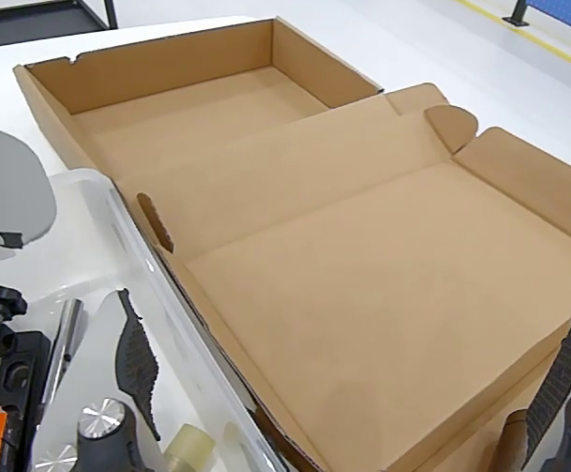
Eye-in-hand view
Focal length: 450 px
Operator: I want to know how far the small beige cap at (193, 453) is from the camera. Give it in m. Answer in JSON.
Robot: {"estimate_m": 0.281}
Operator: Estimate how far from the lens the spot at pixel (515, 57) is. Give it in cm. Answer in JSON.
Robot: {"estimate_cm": 250.7}
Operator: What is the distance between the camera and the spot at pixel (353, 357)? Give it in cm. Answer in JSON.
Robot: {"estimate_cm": 29.1}
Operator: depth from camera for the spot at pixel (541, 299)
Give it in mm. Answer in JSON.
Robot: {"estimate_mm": 323}
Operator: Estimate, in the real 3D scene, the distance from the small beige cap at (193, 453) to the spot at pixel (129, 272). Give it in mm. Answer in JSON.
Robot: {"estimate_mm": 147}
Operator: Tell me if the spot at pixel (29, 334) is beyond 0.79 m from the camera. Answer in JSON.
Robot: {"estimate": false}
